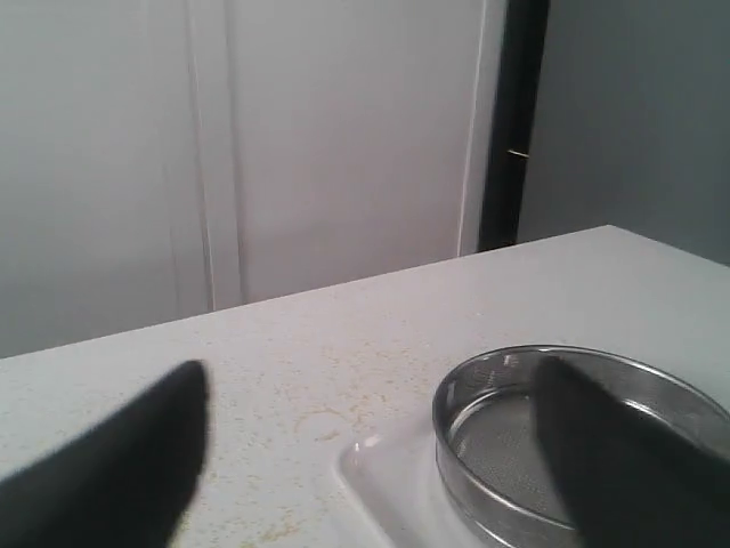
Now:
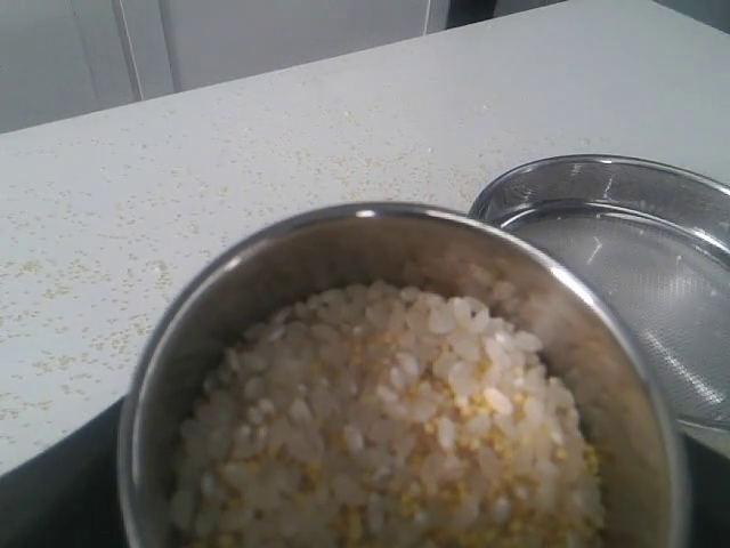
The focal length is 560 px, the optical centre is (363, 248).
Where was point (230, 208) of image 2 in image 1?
[266, 387]
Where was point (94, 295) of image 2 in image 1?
hidden
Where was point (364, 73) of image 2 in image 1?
[383, 290]
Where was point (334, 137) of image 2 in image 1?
[353, 336]
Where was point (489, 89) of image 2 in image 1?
[482, 300]
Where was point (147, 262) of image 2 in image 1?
hidden
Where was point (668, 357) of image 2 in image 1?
hidden
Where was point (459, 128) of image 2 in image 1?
[453, 329]
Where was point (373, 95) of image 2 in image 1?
[388, 305]
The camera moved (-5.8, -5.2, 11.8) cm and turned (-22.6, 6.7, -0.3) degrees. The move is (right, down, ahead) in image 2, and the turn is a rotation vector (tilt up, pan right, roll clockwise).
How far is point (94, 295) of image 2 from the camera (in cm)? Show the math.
Same point in image 1: hidden, so can't triangulate
Depth by eye ≈ 33.6 cm
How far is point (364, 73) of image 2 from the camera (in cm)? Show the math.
Same point in image 1: (383, 290)
Lens distortion: small
With the camera's turn undone = (383, 290) rotated by (22.6, -6.7, 0.3) degrees = (316, 62)
Shift in x = 316 - 364 = -48 px
Pixels from centre = 316 - 363 = -47 px
Depth = (focal length · move right - pixels from centre · move ahead) / shift = (560 · (-5.8) - (-47) · 11.8) / (-48) = (-3248 - (-554.6)) / (-48) = -2693.4 / (-48) = 56.1 cm
